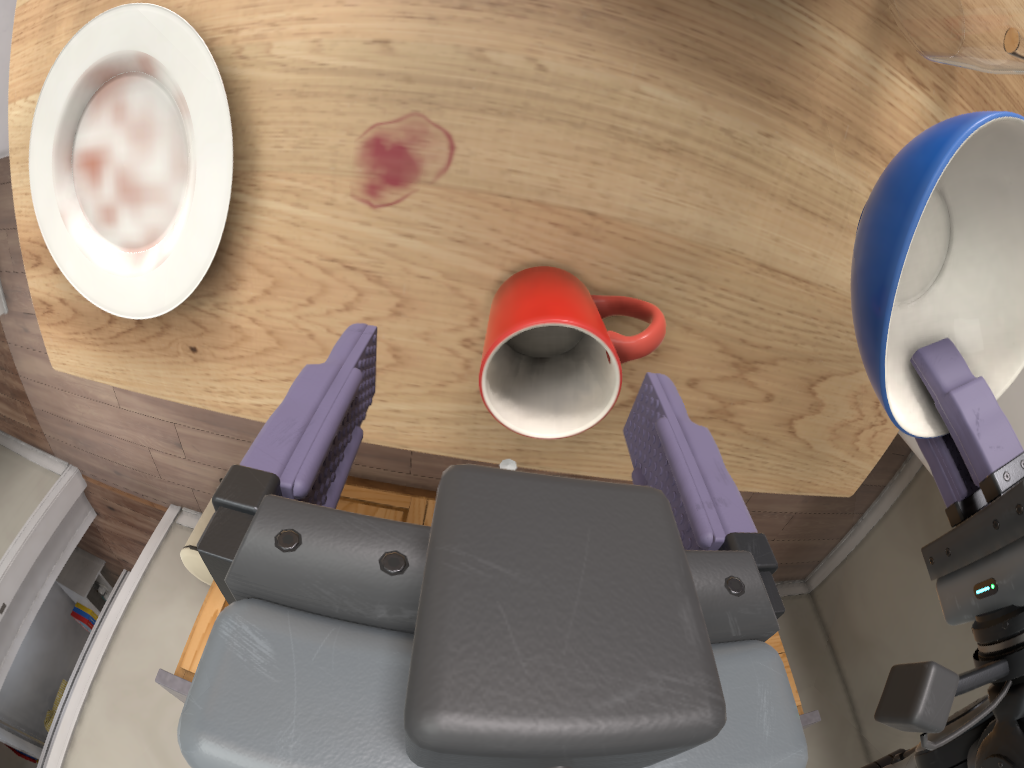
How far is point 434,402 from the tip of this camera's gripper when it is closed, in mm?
221

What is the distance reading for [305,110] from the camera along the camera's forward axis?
0.783ft

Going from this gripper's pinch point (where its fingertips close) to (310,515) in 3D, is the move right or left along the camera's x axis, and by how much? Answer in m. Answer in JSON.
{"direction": "left", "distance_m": 0.033}

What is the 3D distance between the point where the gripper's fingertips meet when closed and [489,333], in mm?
102

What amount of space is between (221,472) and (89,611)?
2.487m

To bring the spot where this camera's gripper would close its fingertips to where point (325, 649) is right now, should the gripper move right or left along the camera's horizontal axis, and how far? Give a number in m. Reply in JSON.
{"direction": "left", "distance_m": 0.024}

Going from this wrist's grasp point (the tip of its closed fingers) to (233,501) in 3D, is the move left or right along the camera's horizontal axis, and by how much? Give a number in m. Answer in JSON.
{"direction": "left", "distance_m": 0.054}

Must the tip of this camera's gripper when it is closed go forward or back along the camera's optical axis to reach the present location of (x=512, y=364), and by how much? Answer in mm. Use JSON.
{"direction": "forward", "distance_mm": 157}

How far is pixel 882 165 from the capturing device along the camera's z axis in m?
0.240

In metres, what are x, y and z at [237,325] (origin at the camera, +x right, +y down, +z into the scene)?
(-0.233, -0.050, 0.328)

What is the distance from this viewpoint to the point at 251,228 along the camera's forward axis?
0.283 metres

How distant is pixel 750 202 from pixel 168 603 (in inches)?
83.49

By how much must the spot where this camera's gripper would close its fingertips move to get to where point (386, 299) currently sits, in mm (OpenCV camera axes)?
(-92, -62, 160)

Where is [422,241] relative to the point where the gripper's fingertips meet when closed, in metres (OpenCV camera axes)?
(-0.061, -0.098, 0.136)

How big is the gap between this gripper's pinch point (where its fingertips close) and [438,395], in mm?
216

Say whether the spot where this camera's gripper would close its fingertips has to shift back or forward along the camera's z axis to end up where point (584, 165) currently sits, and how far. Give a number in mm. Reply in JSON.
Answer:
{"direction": "forward", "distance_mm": 106}

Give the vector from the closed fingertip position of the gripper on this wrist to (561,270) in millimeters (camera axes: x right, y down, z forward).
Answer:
(35, -77, 139)

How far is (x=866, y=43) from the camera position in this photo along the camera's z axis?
0.616 ft

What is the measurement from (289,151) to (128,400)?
1746 mm

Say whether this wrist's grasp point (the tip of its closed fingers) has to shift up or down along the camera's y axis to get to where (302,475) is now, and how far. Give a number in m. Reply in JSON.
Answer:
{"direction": "down", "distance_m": 0.021}
